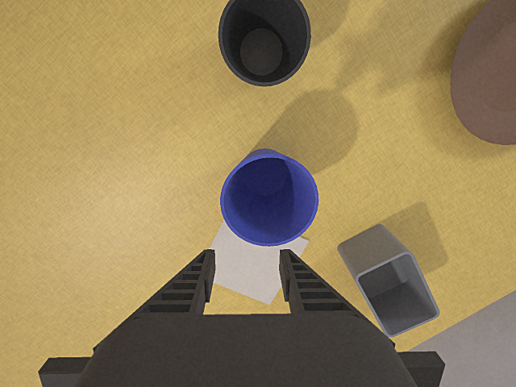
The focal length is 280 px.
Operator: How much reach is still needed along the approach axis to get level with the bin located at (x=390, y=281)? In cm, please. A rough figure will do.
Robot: 18 centimetres
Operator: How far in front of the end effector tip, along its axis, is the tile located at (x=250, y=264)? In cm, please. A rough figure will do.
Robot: 18 centimetres
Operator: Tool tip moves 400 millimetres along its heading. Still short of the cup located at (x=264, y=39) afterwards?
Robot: no
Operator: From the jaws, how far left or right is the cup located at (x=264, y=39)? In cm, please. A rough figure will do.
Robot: right: 2 centimetres
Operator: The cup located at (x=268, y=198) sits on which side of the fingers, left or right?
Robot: right
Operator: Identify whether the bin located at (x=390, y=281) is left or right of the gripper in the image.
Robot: right
